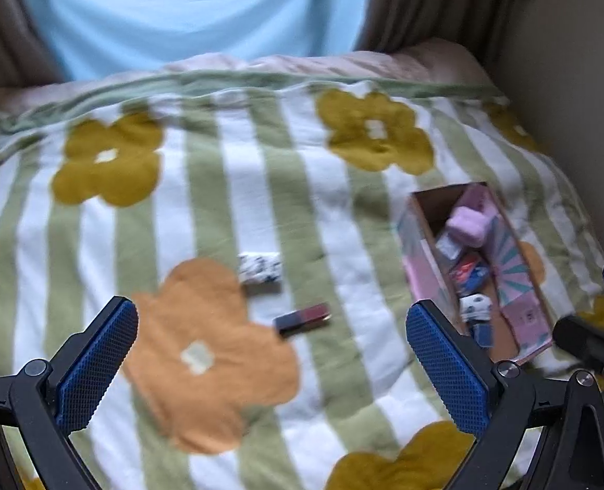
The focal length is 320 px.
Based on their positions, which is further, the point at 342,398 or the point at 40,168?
the point at 40,168

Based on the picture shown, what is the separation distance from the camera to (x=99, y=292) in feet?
1.395

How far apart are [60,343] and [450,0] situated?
1.325m

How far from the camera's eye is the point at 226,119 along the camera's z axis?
2.052ft

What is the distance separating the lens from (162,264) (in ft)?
1.555

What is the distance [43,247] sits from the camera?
42.4 centimetres

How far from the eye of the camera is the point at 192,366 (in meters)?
0.413

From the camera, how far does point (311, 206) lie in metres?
0.551

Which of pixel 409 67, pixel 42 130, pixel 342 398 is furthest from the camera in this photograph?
pixel 409 67

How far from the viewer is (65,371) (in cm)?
6.3

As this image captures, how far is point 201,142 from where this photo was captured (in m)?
0.585

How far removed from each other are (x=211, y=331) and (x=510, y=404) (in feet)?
1.430

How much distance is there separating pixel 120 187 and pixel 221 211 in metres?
0.196

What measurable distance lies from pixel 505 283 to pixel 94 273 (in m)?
0.690

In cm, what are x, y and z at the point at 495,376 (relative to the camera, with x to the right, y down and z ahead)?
(5.3, 3.7, 7.0)

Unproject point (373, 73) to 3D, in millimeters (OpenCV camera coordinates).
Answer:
(200, -449, 754)

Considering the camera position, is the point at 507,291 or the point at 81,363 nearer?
the point at 81,363
